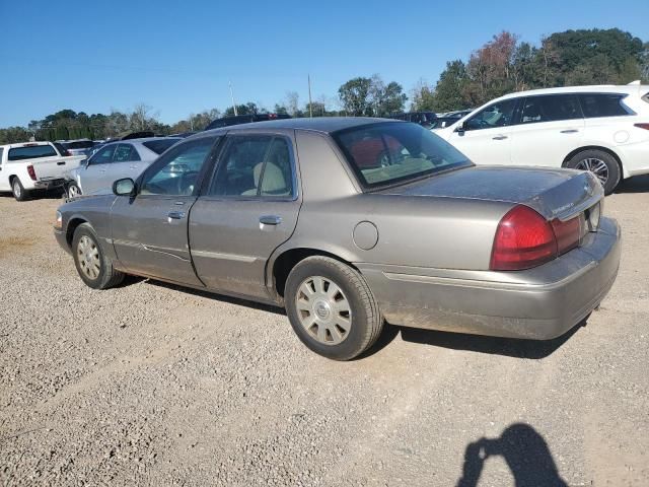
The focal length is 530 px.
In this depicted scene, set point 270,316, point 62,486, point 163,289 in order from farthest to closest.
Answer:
point 163,289, point 270,316, point 62,486

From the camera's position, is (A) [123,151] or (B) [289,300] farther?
(A) [123,151]

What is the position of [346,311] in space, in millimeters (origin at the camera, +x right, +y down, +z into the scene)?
(138, 434, 3379)

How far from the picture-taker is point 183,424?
3.00 metres

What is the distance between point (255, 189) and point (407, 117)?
64.0 feet

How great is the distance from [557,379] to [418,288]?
0.99 m

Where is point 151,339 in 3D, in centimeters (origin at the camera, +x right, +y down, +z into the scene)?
(-138, 77, 425)

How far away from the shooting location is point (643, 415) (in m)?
2.70

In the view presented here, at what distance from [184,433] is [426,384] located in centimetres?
142

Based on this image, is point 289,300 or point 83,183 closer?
point 289,300

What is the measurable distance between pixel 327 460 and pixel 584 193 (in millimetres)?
2187

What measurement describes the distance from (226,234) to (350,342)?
1.23 meters

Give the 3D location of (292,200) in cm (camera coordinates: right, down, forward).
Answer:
(-21, -29, 356)

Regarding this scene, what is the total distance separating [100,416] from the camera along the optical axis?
3.16 metres

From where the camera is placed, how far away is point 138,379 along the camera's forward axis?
358cm

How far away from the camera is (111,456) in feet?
9.08

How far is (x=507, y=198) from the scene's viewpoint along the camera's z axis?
114 inches

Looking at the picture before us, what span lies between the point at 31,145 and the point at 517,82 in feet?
162

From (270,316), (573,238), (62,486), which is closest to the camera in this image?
(62,486)

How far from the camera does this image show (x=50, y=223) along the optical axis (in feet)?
35.3

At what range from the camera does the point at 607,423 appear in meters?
2.66

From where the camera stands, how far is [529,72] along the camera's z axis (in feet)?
182
